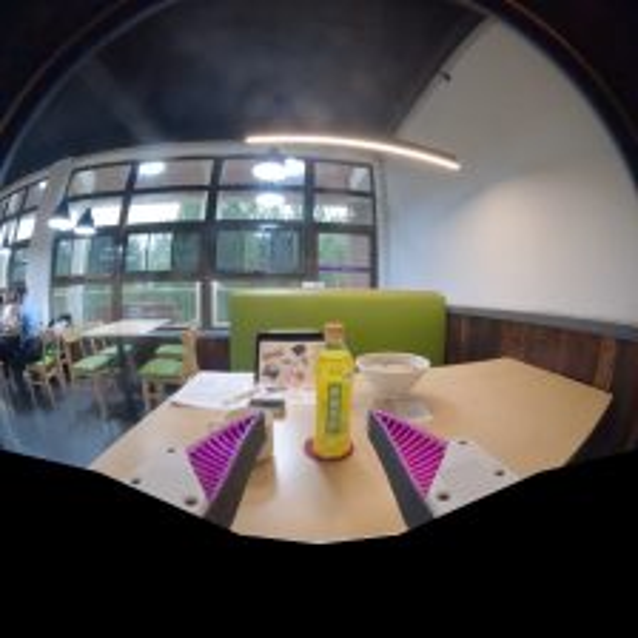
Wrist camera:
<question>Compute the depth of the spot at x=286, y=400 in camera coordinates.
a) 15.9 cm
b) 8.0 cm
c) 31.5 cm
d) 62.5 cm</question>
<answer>d</answer>
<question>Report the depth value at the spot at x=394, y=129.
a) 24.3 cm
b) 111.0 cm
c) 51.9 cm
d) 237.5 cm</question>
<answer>d</answer>
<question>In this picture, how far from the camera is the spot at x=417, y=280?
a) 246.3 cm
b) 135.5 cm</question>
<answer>a</answer>
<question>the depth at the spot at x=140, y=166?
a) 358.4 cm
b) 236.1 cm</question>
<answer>b</answer>
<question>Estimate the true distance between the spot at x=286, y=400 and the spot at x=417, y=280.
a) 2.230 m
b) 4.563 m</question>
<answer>a</answer>
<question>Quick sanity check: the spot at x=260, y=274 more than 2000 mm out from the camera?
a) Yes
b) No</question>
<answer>a</answer>
